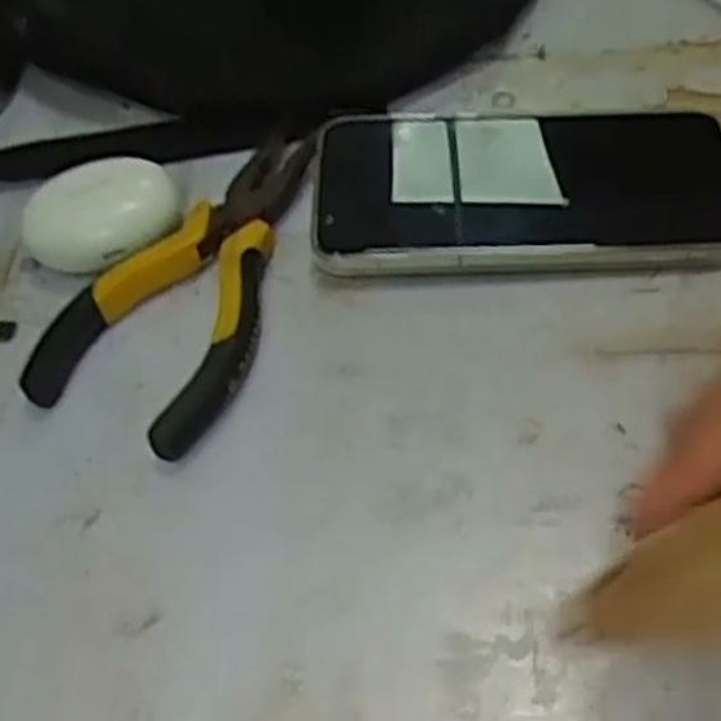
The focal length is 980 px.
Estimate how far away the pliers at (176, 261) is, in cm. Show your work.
Edges: (285, 129), (46, 407)
Physical size across the line of sight: about 13.8 cm
Apparent size = sqrt((285 - 46)^2 + (407 - 129)^2) = 367 px
Depth = focal length * physical size / apparent size = 980 * 13.8 / 367 = 36.9 cm
